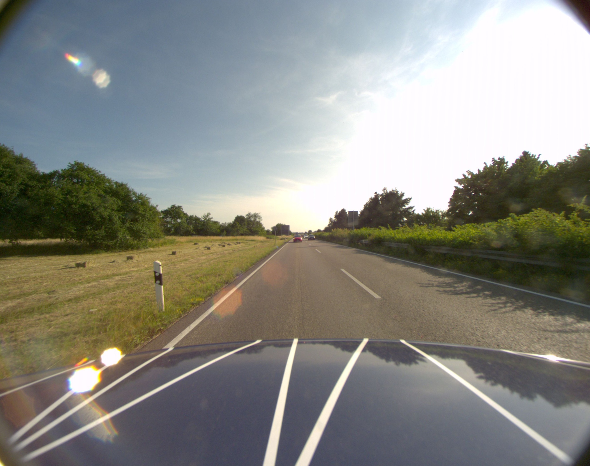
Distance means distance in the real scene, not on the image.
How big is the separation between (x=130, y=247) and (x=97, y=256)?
560 centimetres

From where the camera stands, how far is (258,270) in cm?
982

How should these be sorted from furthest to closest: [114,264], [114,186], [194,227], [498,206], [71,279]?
1. [194,227]
2. [114,186]
3. [498,206]
4. [114,264]
5. [71,279]

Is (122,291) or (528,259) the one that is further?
(122,291)

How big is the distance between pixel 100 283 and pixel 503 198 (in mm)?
38152

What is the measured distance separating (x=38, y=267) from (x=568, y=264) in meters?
24.8

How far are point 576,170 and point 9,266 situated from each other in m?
44.6

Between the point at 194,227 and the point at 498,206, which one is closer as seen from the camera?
the point at 498,206

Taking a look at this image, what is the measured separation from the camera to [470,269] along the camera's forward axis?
25.3 ft

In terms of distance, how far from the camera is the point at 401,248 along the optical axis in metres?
13.2

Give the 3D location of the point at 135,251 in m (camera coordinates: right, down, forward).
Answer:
(-20.00, 1.95, 25.73)

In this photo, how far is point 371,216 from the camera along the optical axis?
73.3 m

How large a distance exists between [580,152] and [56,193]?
4752cm

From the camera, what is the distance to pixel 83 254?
21103 mm

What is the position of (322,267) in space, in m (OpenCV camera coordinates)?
(1.27, 1.56, 10.11)

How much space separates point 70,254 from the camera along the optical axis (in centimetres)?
2059

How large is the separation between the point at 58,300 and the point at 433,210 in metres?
48.5

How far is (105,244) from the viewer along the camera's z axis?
21893mm

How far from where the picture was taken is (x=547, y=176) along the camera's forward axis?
20129mm

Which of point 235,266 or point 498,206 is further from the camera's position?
point 498,206

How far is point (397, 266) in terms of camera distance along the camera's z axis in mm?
9511

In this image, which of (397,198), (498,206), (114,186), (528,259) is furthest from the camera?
(397,198)

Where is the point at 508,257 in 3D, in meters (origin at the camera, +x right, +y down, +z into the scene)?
(6.62, 0.70, 6.47)
